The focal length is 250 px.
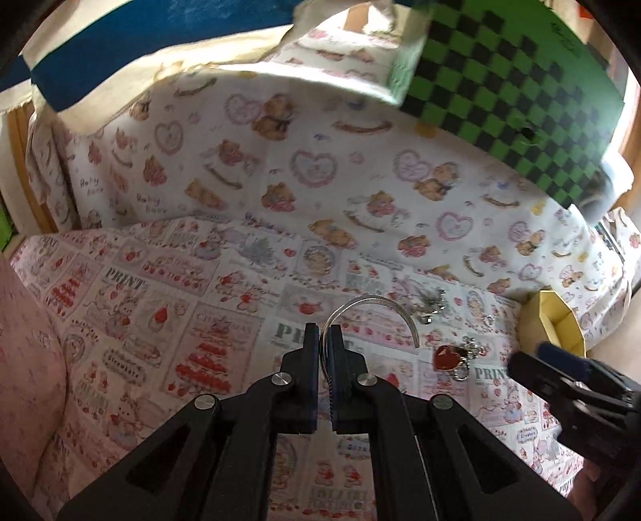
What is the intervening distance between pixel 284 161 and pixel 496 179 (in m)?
0.172

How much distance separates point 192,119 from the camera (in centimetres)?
15.2

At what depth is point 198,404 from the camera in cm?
6.0

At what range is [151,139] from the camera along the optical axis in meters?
0.163

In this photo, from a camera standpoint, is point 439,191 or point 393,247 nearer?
point 439,191

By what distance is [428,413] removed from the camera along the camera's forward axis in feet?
0.201

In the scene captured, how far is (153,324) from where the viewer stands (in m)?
0.148

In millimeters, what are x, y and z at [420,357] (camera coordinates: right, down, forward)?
(80, 71, 174)

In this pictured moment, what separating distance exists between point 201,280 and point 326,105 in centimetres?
16.0

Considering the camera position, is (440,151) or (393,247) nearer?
(440,151)

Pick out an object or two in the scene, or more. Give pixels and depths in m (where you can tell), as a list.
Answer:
- bangle [370, 309]
- cloth [160, 320]: 0.152 m
- heart charm [445, 358]: 0.178 m

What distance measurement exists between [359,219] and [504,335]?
203 millimetres

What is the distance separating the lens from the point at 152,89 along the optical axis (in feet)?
0.419

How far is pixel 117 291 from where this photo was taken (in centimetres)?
15.7

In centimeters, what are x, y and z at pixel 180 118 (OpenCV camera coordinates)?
(-11.3, -12.2, 15.1)

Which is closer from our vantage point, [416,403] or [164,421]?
[416,403]

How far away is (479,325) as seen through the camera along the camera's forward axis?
20.9cm

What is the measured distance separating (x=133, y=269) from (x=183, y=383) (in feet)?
0.387
